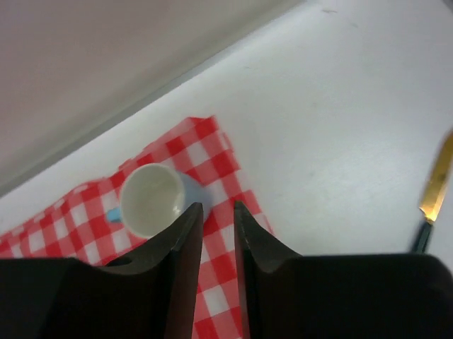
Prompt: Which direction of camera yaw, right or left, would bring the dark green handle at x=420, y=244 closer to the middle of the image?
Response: right

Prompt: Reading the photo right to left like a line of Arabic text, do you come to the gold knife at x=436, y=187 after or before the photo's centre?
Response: before

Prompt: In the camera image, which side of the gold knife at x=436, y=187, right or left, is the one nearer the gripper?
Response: left

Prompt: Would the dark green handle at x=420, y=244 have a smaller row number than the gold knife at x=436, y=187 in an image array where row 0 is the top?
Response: no

